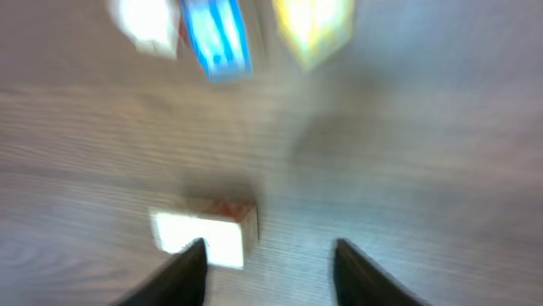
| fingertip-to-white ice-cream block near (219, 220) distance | 0.083m. |
